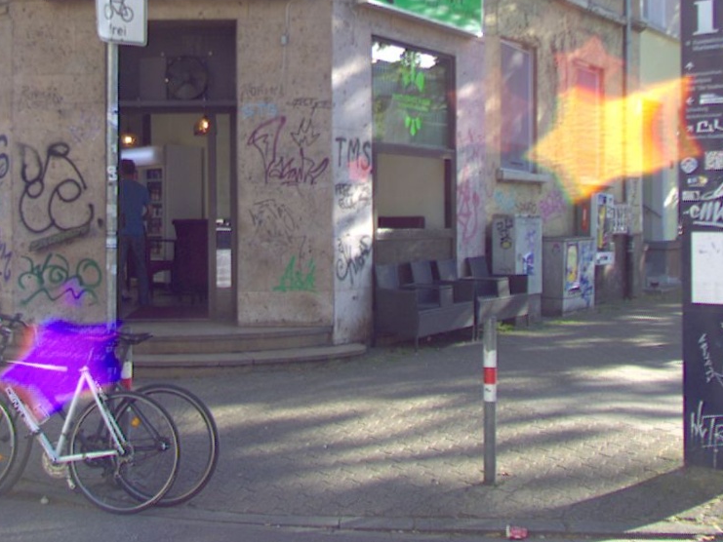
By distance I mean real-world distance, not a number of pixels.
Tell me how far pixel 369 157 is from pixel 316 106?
846 mm

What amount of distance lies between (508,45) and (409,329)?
191 inches

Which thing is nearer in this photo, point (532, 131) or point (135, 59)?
point (135, 59)

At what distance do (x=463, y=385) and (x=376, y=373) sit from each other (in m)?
0.87

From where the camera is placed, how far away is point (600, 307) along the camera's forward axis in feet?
49.1

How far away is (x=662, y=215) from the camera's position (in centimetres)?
1847

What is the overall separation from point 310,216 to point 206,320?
1603 mm

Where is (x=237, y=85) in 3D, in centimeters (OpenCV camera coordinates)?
(-122, -179, 951)

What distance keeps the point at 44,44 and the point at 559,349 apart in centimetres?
599

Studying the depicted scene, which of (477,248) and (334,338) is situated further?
(477,248)

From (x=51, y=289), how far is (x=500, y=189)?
6070 millimetres

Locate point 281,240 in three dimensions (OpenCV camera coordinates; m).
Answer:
(-0.77, -0.29, 9.33)

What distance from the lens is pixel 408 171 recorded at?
11869 millimetres

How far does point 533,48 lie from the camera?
538 inches

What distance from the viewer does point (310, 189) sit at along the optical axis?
9.34 metres

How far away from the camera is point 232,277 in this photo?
1132 cm

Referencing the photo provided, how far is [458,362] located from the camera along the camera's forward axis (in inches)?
373

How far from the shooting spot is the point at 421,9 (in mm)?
10397

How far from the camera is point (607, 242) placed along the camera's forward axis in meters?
14.9

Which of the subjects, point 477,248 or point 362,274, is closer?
point 362,274

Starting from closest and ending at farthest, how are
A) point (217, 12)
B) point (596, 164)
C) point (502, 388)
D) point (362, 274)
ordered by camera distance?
point (502, 388) → point (217, 12) → point (362, 274) → point (596, 164)

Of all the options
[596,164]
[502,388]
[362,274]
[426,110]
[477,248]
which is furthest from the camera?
[596,164]

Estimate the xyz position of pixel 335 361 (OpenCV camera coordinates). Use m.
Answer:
(-0.25, 0.79, 8.99)
